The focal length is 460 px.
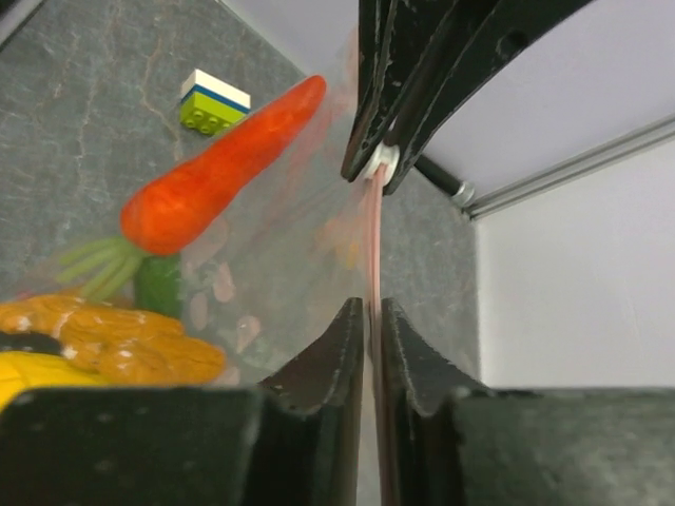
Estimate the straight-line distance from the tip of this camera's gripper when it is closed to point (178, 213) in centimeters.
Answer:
15.6

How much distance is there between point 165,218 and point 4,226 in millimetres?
162

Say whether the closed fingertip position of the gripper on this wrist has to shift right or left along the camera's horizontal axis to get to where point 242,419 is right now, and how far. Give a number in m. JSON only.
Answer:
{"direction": "left", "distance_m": 0.019}

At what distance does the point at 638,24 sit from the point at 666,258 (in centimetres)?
32.8

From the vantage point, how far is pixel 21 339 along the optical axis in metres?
0.259

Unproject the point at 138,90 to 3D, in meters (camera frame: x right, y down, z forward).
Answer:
(-0.190, -0.157, 0.455)

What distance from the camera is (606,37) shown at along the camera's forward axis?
60.0cm

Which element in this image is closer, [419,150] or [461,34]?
[461,34]

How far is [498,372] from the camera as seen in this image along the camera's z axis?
0.736m

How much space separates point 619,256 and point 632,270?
0.031m

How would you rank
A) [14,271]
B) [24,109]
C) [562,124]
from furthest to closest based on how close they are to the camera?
[562,124], [24,109], [14,271]

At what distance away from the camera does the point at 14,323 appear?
256mm

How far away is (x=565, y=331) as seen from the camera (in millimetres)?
683

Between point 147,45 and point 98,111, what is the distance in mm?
105

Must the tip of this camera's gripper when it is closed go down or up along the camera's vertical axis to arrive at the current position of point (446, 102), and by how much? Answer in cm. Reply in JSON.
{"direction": "up", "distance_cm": 6.6}

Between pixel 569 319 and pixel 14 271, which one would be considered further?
pixel 569 319

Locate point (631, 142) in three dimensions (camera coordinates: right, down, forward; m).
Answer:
(0.492, -0.185, 0.719)

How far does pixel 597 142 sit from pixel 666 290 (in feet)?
0.949

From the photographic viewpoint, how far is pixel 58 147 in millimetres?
386

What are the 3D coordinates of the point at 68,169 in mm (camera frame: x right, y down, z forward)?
(-216, -68, 386)

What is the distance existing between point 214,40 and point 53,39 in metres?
0.180

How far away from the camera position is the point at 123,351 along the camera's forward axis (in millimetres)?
257

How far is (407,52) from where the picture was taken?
0.136 meters

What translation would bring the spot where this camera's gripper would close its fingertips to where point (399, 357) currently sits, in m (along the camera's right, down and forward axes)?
(0.001, 0.004, -0.056)

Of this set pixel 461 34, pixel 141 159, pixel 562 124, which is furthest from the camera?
pixel 562 124

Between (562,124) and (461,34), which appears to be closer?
(461,34)

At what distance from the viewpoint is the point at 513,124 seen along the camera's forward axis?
0.755 m
